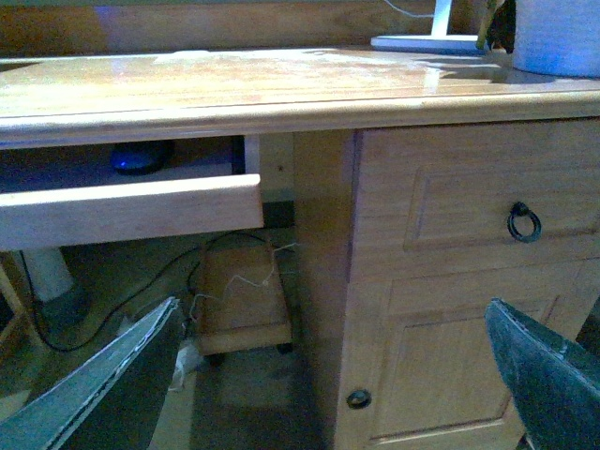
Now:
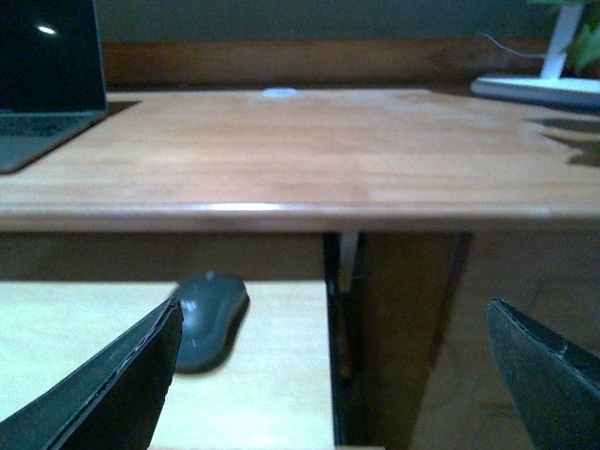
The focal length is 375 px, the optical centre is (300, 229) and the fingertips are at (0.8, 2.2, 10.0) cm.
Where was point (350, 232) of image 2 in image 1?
[249, 135]
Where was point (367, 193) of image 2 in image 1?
[260, 99]
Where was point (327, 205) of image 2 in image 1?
[222, 106]
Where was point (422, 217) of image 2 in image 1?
[308, 111]
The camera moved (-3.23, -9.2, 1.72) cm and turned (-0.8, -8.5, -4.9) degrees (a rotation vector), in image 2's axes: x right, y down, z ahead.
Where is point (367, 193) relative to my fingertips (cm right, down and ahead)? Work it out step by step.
Match in image 1: (260, 99)
Lens distortion: small
Without the rotation = (260, 99) rotated by (0.8, 8.5, 4.9) degrees = (327, 93)
Shift in y = 93 - 193 = -100 px
Pixels from centre = 93 - 229 = -136 px
Depth = (focal length * move down - pixels from centre * move ahead) / shift = (375 * (-9.2) - (-136) * 1.72) / (-100) = (-3450 - (-233.92)) / (-100) = -3216.08 / (-100) = 32.2 cm
Right of the camera = (x - centre x) * depth / focal length = (367 - 300) * 32.2 / 375 = 5.8 cm
Down from the camera = (y - centre y) * depth / focal length = (193 - 229) * 32.2 / 375 = -3.1 cm
From the fingertips = (right, down, depth) - fingertips = (5.8, -3.1, 32.2) - (0.8, 2.2, 10.0) = (5.0, -5.3, 22.2) cm
Would closing now pinch that exact spot? no
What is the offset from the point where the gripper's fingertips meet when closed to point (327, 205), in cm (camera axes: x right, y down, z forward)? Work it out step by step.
Match in image 1: (222, 106)
Lens distortion: small
Without the rotation = (222, 106) rotated by (0.8, 8.5, 4.9) degrees = (289, 99)
Shift in y = 99 - 205 = -106 px
Pixels from centre = 99 - 229 = -130 px
Depth = (focal length * move down - pixels from centre * move ahead) / shift = (375 * (-9.2) - (-130) * 1.72) / (-106) = (-3450 - (-223.6)) / (-106) = -3226.4 / (-106) = 30.4 cm
Right of the camera = (x - centre x) * depth / focal length = (327 - 300) * 30.4 / 375 = 2.2 cm
Down from the camera = (y - centre y) * depth / focal length = (205 - 229) * 30.4 / 375 = -1.9 cm
From the fingertips = (right, down, depth) - fingertips = (2.2, -1.9, 30.4) - (0.8, 2.2, 10.0) = (1.4, -4.1, 20.4) cm
Would closing now pinch that exact spot? no
